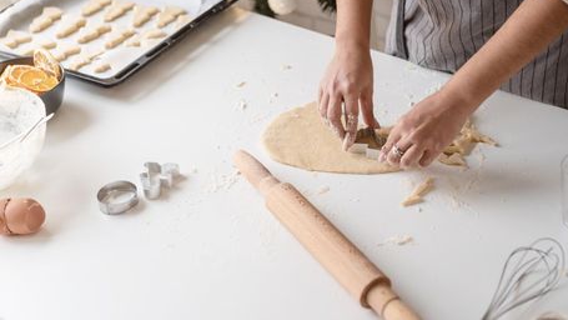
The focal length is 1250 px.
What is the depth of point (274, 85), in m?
1.855
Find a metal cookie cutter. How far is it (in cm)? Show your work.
Pixel: (368, 143)
Opposite edges: (348, 150), (386, 135)
Apparent size = √((386 - 348)² + (150 - 135)²) = 41 px
Actual size ≈ 5.4 cm
Depth = focal length × actual size / apparent size = 1250 × 5.4 / 41 = 164.6 cm
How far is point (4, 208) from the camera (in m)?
1.598
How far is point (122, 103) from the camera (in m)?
1.842
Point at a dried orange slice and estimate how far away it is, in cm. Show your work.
Pixel: (38, 80)
Opposite edges: (19, 78), (58, 83)
Apparent size = √((58 - 19)² + (83 - 78)²) = 39 px
Actual size ≈ 5.7 cm
Depth = focal length × actual size / apparent size = 1250 × 5.7 / 39 = 182.7 cm
